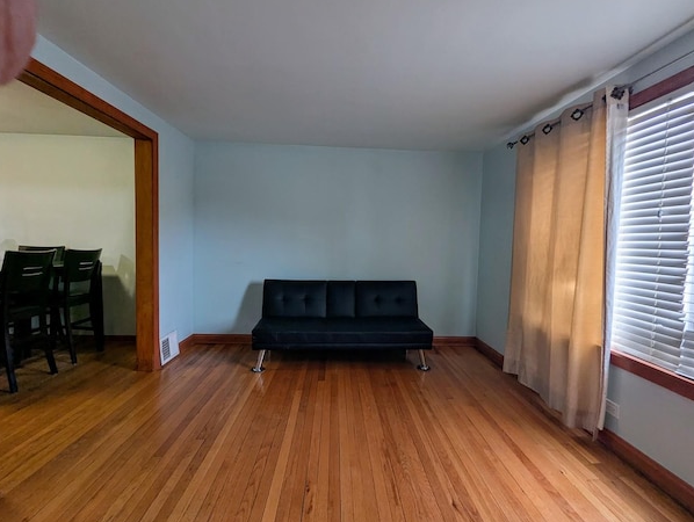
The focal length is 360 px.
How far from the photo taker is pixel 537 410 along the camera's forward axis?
2.49 meters

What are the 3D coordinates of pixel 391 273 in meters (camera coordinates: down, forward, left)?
(0.13, 3.97, -0.50)

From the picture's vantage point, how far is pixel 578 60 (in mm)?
1911

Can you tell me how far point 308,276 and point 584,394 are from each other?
8.78 ft

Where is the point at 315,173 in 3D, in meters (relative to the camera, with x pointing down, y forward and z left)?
(-0.95, 3.88, 0.34)

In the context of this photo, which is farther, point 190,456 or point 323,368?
point 323,368

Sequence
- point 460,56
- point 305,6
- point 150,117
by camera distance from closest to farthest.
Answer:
point 305,6 < point 460,56 < point 150,117

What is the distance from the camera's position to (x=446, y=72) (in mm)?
2071

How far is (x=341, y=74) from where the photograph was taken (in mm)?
2142

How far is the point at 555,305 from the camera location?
235 centimetres

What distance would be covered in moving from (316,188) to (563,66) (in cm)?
248

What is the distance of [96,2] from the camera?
5.19 ft

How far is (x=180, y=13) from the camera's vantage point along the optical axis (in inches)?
63.9

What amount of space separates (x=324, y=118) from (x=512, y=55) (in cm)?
151

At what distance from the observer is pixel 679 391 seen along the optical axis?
1621mm

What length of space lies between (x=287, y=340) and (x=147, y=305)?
3.97ft

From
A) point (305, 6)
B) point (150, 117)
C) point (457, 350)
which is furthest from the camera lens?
point (457, 350)

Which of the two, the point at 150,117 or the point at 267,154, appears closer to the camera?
the point at 150,117

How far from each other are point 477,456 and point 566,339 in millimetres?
960

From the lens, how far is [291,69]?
2094mm

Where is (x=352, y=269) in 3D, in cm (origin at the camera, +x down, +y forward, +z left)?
(10, 396, -6)

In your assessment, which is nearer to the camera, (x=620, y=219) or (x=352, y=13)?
(x=352, y=13)

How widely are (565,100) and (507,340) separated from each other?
6.13ft
